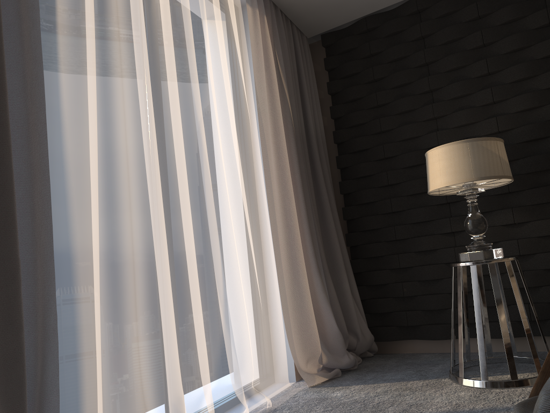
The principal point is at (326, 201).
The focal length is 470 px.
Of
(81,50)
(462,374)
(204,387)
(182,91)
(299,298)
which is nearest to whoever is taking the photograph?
(81,50)

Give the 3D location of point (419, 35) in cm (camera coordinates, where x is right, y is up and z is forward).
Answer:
(66, 118, 335)

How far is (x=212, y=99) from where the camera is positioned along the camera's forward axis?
235cm

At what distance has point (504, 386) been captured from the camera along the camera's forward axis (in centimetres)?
224

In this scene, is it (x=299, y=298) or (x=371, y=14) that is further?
(x=371, y=14)

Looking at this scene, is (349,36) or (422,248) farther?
(349,36)

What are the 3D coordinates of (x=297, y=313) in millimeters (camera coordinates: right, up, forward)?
(-177, -663, 2800)

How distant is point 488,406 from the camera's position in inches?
79.5

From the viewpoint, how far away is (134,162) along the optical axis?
5.90ft

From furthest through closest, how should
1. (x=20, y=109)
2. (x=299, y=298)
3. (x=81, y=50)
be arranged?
(x=299, y=298)
(x=81, y=50)
(x=20, y=109)

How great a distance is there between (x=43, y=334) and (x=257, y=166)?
1624 millimetres

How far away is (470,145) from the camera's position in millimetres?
2461

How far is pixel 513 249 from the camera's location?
2.95m

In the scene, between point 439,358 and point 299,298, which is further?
point 439,358

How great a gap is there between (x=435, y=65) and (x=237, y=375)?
94.5 inches

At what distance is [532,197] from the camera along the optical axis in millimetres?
2925

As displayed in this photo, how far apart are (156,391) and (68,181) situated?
818mm

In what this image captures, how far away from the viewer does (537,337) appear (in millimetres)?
2934

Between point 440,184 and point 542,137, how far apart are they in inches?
34.5

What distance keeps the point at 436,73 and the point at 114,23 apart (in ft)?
7.21

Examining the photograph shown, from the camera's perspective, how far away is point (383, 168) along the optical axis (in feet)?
11.4

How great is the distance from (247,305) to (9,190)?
145 centimetres

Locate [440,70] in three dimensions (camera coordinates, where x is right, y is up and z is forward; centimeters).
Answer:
(79, 91, 328)
